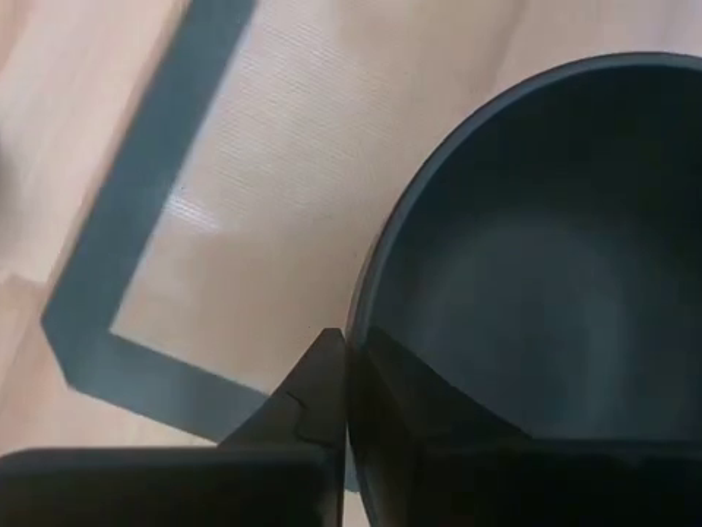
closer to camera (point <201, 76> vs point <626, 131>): Point <626, 131>.
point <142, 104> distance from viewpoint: 181 mm.
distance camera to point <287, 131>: 196 mm.
